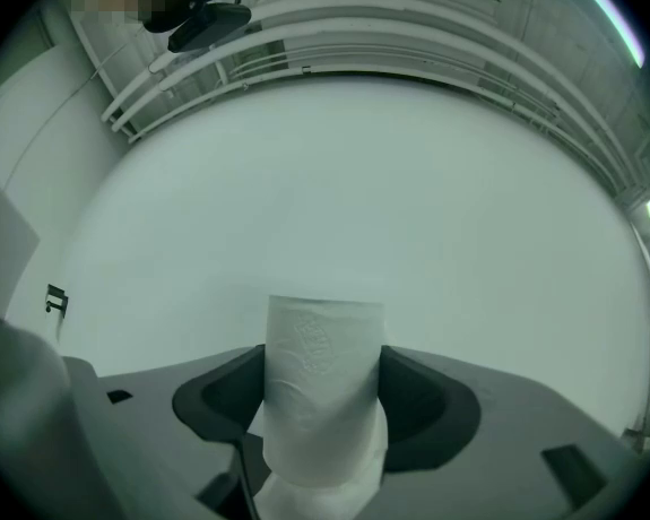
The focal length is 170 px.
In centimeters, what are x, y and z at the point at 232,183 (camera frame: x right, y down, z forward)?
(-21.1, -17.5, 34.0)

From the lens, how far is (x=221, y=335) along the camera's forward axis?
8.00 inches

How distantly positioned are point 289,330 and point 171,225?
1.398 ft

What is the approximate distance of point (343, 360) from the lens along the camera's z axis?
7.6 cm

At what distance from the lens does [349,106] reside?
19.66 inches

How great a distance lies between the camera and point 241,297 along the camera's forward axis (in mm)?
225

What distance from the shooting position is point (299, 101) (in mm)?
580

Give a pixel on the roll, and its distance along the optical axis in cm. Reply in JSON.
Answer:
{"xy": [325, 377], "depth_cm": 7.3}

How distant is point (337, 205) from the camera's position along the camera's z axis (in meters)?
0.282

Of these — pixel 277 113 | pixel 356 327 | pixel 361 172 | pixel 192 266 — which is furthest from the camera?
pixel 277 113

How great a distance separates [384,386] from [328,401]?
3.1cm

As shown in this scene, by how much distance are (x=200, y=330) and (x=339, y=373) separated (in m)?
0.237

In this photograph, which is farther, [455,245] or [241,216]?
[241,216]

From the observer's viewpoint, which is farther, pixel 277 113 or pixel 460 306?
pixel 277 113

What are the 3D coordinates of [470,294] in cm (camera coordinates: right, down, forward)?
(20.9, 4.9, 20.1)

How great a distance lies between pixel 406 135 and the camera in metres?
0.385

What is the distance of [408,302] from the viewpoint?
206 mm

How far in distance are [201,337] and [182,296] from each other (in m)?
0.084
